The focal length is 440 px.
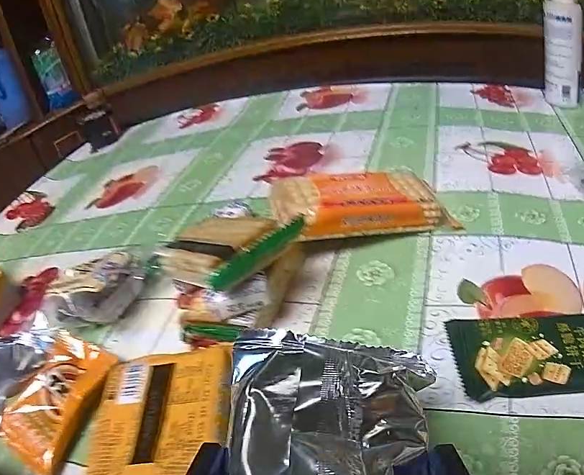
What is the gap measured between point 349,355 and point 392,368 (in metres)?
0.014

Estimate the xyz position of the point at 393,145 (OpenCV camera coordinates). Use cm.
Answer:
(9.5, -9.1, 41.5)

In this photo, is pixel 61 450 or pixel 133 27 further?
pixel 133 27

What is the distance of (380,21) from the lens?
114.6 centimetres

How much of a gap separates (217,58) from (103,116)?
693 mm

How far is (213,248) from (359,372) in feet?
0.393

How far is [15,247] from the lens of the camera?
46.2cm

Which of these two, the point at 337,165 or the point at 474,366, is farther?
the point at 337,165

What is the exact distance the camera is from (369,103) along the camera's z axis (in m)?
0.528

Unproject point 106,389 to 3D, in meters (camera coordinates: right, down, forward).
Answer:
(-0.101, 0.076, 0.212)

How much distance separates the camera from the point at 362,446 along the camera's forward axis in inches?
4.27

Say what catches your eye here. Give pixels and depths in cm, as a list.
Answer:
- silver foil snack bag (321,441): 11.0 cm
- green cracker packet (534,358): 17.9 cm
- white spray bottle (562,45): 40.7 cm

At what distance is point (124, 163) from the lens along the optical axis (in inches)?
22.33

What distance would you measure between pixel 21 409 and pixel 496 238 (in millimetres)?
319

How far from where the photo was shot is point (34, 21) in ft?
4.531

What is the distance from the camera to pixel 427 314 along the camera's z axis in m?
0.229

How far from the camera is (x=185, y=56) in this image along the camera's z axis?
51.70 inches

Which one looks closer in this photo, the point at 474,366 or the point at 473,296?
the point at 474,366
